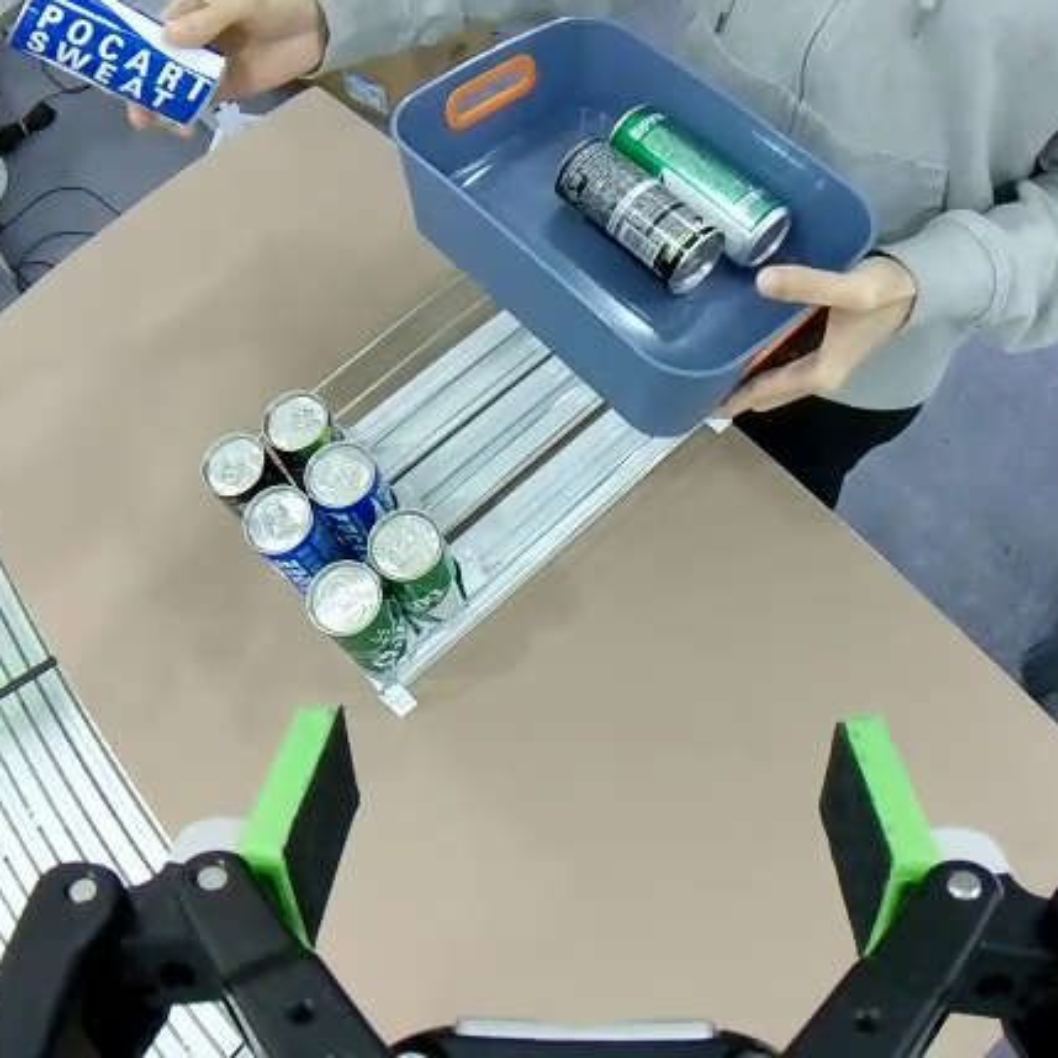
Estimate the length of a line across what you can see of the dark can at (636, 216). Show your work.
Real span ≈ 4.7 cm
Opposite edges: (616, 241), (662, 186)
Span in the image = √((662 - 616)² + (241 - 186)²) = 72 px
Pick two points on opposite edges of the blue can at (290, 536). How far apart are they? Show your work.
Real span ≈ 4.5 cm
Opposite edges: (268, 558), (314, 513)
Span in the image = √((314 - 268)² + (558 - 513)²) = 64 px
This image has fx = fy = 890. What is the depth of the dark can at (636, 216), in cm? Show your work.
Distance from the camera = focal length × real span / span in the image = 890 × 4.7 / 72 = 58.1 cm
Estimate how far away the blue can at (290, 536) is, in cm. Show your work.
Distance from the camera = focal length × real span / span in the image = 890 × 4.5 / 64 = 62.6 cm
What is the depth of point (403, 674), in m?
0.68
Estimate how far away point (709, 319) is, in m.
0.57
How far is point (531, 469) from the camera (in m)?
0.76
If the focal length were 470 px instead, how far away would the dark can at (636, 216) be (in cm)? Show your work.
Distance from the camera = focal length × real span / span in the image = 470 × 4.7 / 72 = 30.7 cm
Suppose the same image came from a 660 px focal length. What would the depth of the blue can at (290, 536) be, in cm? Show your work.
Distance from the camera = focal length × real span / span in the image = 660 × 4.5 / 64 = 46.4 cm
